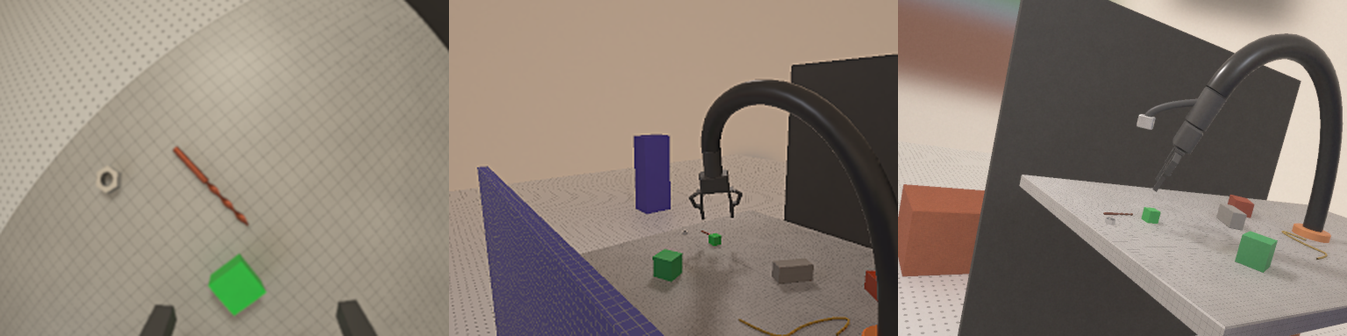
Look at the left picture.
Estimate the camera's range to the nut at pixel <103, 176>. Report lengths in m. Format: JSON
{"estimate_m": 0.173}
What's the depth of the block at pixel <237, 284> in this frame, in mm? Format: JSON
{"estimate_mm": 143}
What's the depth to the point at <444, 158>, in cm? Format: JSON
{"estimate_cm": 17.6}
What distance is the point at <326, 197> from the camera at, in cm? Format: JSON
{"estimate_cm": 17.3}
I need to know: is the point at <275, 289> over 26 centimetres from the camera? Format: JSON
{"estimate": false}
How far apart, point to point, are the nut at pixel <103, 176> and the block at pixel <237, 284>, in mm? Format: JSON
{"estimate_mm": 115}
